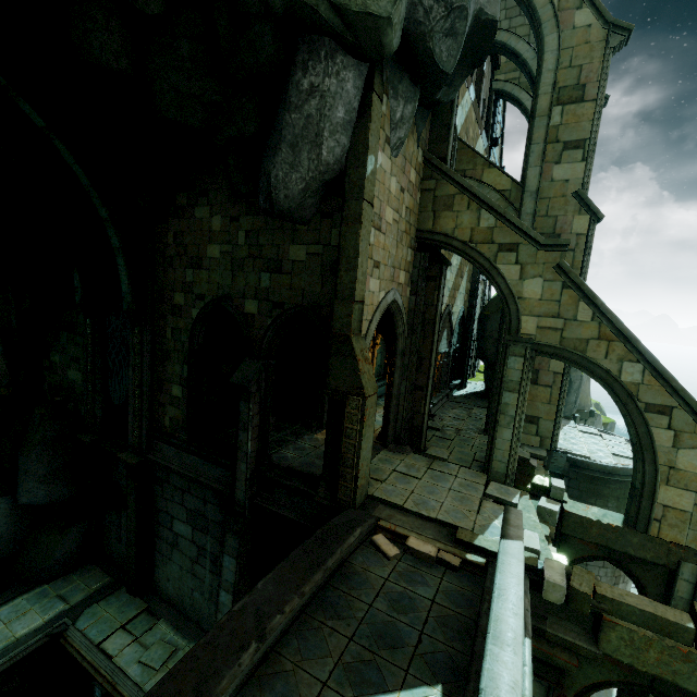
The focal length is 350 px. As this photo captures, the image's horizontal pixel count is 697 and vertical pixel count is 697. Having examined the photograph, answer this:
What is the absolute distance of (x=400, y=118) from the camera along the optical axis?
899cm

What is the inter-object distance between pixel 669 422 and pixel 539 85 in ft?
42.1

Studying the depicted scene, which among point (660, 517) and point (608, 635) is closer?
point (608, 635)

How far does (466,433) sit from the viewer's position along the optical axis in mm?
15195

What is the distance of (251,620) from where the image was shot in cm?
523

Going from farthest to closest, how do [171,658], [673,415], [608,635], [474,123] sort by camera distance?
1. [474,123]
2. [171,658]
3. [673,415]
4. [608,635]

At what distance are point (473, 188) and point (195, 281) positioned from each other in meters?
9.32

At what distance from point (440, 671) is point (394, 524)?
139 inches

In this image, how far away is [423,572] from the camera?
7230 mm

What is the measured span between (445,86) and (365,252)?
5.74 m

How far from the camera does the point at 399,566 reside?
7281 mm

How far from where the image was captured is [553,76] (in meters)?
13.2

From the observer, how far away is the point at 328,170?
8.36m

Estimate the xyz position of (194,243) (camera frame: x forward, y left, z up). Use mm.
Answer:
(11312, 5002, 3411)

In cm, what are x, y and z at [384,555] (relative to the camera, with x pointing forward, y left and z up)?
(754, -79, -449)

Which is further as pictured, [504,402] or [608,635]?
[504,402]

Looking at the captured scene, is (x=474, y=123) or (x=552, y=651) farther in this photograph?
(x=474, y=123)

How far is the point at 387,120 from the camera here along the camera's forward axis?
8.76 m

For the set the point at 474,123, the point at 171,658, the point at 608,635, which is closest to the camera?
the point at 608,635

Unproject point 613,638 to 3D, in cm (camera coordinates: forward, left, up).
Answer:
(665, -506, -554)

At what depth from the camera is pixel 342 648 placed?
5270 mm

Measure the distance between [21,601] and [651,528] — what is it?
21407 millimetres

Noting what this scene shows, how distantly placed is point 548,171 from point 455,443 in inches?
444
